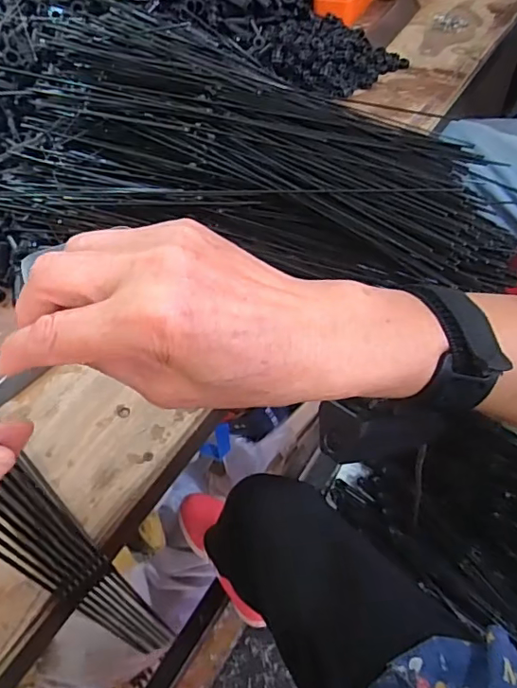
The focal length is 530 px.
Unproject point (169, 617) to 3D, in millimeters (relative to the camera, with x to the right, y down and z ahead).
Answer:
(-164, 503, 985)

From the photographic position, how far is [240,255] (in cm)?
21.9

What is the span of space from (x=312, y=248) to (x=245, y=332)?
0.38 m

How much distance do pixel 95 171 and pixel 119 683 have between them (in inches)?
35.06

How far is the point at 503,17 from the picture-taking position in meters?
0.95

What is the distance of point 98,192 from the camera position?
59.7cm

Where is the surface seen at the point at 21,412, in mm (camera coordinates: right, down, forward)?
(-209, 60, 462)

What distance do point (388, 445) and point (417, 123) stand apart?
1.999ft

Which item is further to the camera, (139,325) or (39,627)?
(39,627)

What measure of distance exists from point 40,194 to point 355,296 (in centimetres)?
48.9

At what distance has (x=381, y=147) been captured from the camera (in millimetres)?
575

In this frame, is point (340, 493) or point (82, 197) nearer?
point (82, 197)

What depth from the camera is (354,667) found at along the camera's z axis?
1.499 feet

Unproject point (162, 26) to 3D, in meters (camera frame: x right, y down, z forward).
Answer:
(-0.142, -0.470, 0.759)

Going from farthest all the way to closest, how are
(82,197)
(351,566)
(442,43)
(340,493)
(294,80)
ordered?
(340,493), (442,43), (294,80), (82,197), (351,566)

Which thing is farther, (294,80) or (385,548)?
(385,548)

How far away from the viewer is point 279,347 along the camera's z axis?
0.682ft

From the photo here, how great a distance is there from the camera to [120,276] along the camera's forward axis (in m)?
0.19

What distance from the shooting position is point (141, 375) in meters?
0.21

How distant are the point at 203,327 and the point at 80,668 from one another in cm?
98.2

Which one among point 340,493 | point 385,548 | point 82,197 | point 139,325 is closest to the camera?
point 139,325

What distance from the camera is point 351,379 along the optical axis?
225 millimetres

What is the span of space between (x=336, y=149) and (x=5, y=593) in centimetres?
50.7
